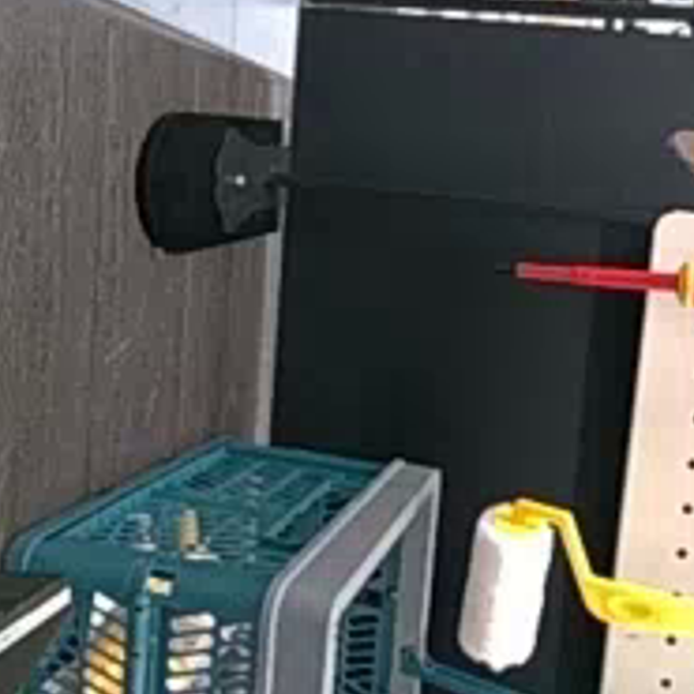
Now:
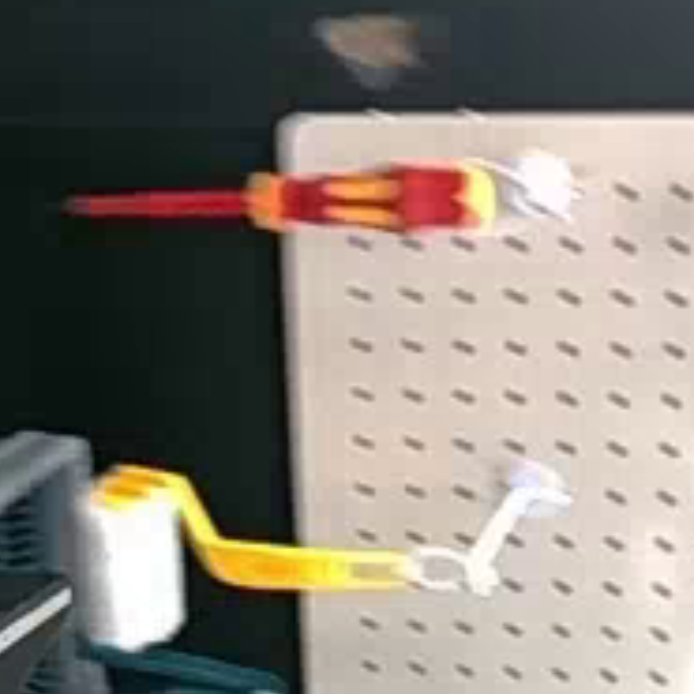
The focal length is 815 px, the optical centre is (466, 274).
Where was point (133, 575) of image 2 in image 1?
[514, 600]
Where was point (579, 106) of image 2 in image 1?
out of view
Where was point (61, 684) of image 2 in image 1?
out of view
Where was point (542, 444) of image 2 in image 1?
out of view
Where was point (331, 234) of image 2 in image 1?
out of view
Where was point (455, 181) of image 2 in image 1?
out of view
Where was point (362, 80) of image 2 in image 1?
out of view
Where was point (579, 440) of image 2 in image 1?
out of view
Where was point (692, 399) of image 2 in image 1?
out of view
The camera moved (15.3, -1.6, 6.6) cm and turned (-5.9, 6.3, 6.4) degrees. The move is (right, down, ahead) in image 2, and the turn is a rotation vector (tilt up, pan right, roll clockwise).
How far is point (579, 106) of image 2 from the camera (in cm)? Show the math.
Match in image 1: out of view, so can't triangulate
Depth by eye ≈ 47.2 cm
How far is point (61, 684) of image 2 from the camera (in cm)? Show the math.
Match in image 1: out of view, so can't triangulate
Depth by eye ≈ 46.5 cm
